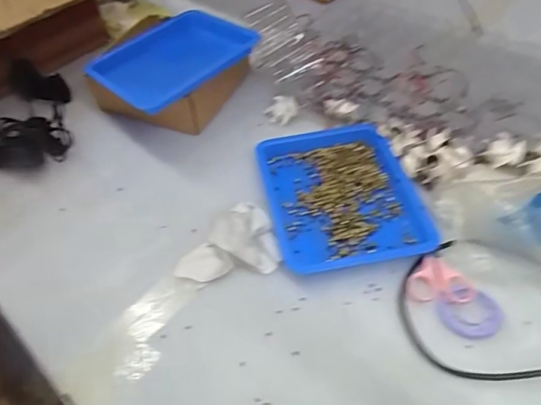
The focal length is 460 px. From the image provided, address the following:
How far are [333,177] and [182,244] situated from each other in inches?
8.42

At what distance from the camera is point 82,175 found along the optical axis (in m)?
0.63

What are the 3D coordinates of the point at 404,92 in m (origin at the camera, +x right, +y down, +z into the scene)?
(0.196, -0.161, 0.685)

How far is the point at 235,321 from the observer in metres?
0.48

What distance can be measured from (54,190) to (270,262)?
1.060ft

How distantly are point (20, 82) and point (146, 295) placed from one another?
1.593 ft

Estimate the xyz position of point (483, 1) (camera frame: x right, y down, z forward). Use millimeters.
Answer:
(430, -407, 952)

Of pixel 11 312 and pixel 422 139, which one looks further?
pixel 422 139

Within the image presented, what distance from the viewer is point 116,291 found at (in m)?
0.52

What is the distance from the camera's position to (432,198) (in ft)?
1.81

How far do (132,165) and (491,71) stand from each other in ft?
1.82

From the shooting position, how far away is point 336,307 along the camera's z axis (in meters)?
0.49

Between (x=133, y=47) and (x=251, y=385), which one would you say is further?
(x=133, y=47)

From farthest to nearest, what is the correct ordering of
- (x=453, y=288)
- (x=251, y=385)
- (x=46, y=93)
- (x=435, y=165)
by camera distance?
(x=46, y=93), (x=435, y=165), (x=453, y=288), (x=251, y=385)

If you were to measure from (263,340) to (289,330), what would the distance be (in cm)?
2.9

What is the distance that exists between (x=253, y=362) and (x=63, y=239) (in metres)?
0.29

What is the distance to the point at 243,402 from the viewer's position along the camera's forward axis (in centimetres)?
42.9

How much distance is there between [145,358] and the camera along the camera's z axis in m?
0.46

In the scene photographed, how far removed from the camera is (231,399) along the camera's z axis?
1.418 ft

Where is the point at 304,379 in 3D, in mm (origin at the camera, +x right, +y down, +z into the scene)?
(33, 170, 442)

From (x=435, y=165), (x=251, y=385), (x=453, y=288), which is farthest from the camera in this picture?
(x=435, y=165)

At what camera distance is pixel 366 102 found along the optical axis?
2.206 feet
